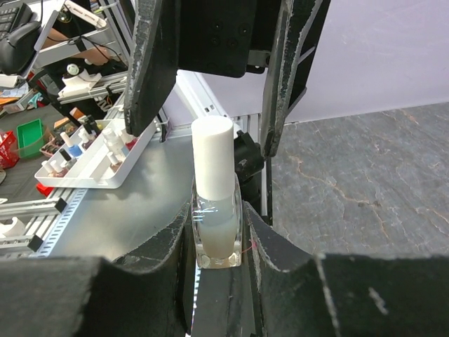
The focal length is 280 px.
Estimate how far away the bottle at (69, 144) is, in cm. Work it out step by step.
True size ≈ 7.3 cm
Edge pixels: (61, 136), (79, 156)
Size in pixels = √((79 − 61)² + (156 − 136)²) = 27 px
Depth = focal length × true size ÷ size in pixels = 280 × 7.3 ÷ 27 = 75.7 cm
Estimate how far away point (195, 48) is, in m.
0.156
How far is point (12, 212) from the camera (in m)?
0.700
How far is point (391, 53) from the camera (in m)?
0.632
